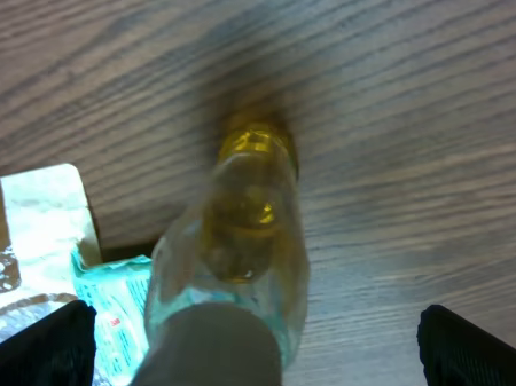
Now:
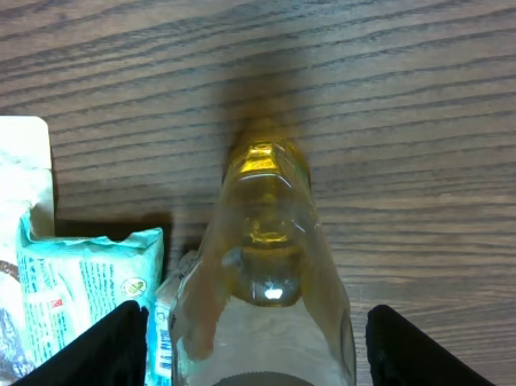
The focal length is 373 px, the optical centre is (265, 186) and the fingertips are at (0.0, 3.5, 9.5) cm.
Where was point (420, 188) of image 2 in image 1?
[423, 154]
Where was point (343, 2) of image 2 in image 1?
[307, 0]
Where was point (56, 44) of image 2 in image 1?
[70, 98]
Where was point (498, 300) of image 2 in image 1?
out of view
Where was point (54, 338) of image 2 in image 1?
[119, 353]
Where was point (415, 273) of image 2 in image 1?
[439, 236]
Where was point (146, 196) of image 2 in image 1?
[171, 213]
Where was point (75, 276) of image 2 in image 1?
[125, 295]
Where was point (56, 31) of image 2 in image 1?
[68, 87]
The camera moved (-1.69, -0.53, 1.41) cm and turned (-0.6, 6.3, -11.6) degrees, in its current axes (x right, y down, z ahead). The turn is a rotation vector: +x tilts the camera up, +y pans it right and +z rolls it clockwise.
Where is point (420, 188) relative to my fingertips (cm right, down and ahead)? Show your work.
In image 1: (423, 154)
Lens distortion: small
Corrected for the turn = (423, 154) rotated by (0.6, -6.3, 11.6) degrees = (380, 179)
Disparity in x = 380 - 420 = -40 px
Pixels from centre = 380 - 265 = 115 px
Depth = (focal length * move right - pixels from centre * move ahead) / disparity = (373 * (-1.69) - 115 * 1.41) / (-40) = (-630.37 - 162.15) / (-40) = -792.52 / (-40) = 19.8 cm
Right of the camera = (x - centre x) * depth / focal length = (420 - 265) * 19.8 / 373 = 8.2 cm
Down from the camera = (y - centre y) * depth / focal length = (188 - 186) * 19.8 / 373 = 0.1 cm
From the fingertips = (right, down, depth) - fingertips = (8.2, 0.1, 19.8) - (0.0, 3.5, 9.5) = (8.2, -3.4, 10.3) cm
Between the fingers? no
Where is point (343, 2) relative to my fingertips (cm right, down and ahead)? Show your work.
In image 1: (307, 0)
Lens distortion: small
Corrected for the turn = (307, 0) rotated by (0.6, -6.3, 11.6) degrees = (303, 5)
Disparity in x = 303 - 343 = -40 px
Pixels from centre = 303 - 265 = 38 px
Depth = (focal length * move right - pixels from centre * move ahead) / disparity = (373 * (-1.69) - 38 * 1.41) / (-40) = (-630.37 - 53.58) / (-40) = -683.95 / (-40) = 17.1 cm
Right of the camera = (x - centre x) * depth / focal length = (343 - 265) * 17.1 / 373 = 3.6 cm
Down from the camera = (y - centre y) * depth / focal length = (2 - 186) * 17.1 / 373 = -8.4 cm
From the fingertips = (right, down, depth) - fingertips = (3.6, -8.4, 17.1) - (0.0, 3.5, 9.5) = (3.6, -11.9, 7.6) cm
Between the fingers? no
